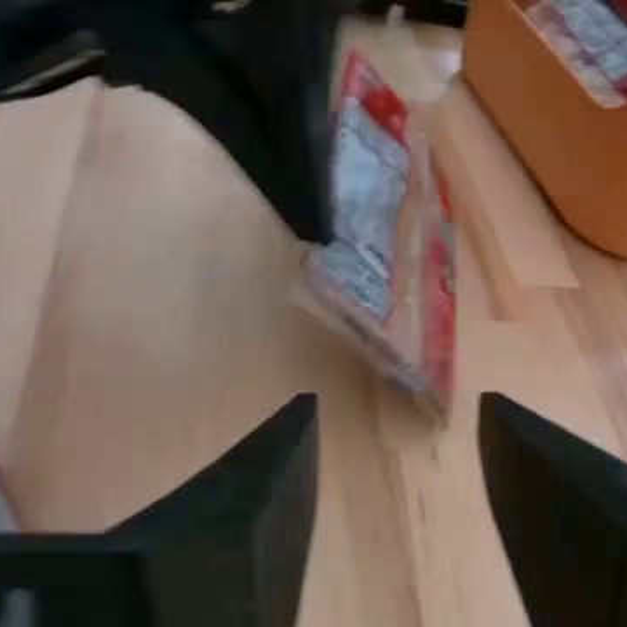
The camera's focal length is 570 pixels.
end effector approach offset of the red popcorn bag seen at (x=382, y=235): 0.111 metres
